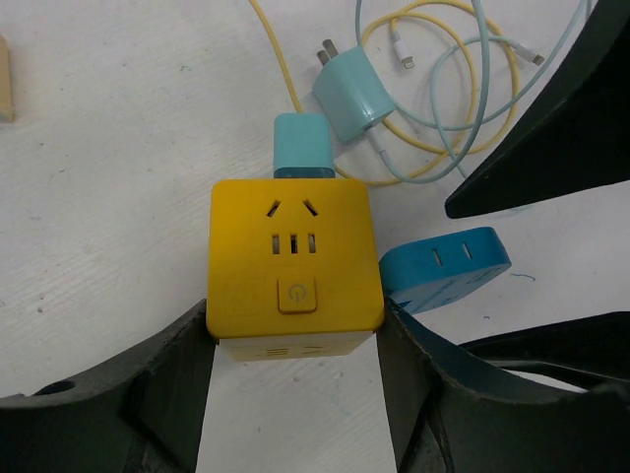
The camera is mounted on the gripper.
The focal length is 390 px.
Question: Under 30 centimeters from the camera, the pale teal plug at (300, 143)?
Answer: Yes

Question: ok so the loose teal charger at (349, 94) and the yellow cube socket at (293, 261), which one is further away from the camera in this shot
Answer: The loose teal charger, I'd say.

Question: Which is farther out, pixel (48, 249) or the blue plug at (443, 266)?
Answer: pixel (48, 249)

Question: Depth comparison between pixel (141, 419) and pixel (329, 380): which is farther?
Answer: Pixel (329, 380) sits farther back.

Question: Give me the range from the camera to pixel (420, 243). In centimeters, please.
Answer: That's 14.1 centimeters.

